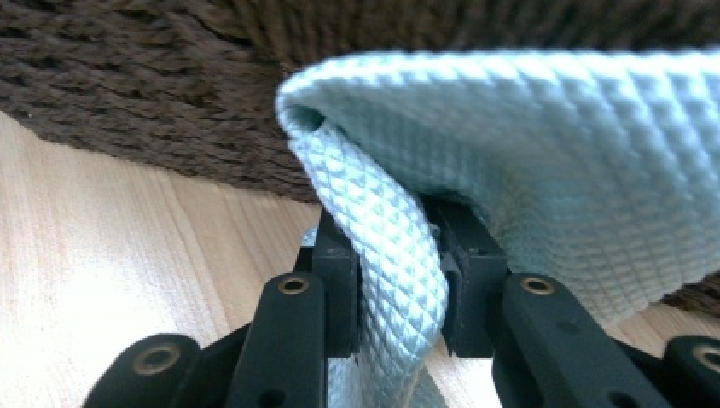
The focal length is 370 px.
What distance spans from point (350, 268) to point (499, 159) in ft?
0.117

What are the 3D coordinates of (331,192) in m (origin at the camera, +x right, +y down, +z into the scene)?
(-0.006, -0.002, 0.076)

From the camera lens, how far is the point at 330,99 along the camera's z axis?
68mm

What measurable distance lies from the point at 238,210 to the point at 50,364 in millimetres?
90

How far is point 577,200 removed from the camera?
6.9 centimetres

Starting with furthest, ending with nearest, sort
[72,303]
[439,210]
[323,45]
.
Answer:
[72,303]
[439,210]
[323,45]

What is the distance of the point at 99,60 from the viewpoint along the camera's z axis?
103 millimetres

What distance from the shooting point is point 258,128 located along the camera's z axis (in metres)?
0.112

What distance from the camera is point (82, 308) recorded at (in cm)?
14.9

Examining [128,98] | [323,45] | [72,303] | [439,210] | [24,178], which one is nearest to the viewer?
[323,45]

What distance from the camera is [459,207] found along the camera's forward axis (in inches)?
3.50

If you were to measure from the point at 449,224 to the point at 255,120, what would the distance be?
0.211ft

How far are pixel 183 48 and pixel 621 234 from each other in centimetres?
10.2

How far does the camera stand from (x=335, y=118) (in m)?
0.072

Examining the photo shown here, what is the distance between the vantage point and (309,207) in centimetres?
16.3

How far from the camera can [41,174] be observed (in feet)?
0.563

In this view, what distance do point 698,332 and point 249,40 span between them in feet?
0.611

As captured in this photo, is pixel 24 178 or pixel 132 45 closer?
pixel 132 45

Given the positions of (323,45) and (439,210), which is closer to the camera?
(323,45)

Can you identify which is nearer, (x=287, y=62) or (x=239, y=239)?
(x=287, y=62)

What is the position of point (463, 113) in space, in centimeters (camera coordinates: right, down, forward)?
(1.7, -1.5, 6.1)

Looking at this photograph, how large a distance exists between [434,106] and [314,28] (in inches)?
1.11

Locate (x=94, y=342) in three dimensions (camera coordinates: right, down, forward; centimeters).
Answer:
(-10.4, 5.4, 14.3)
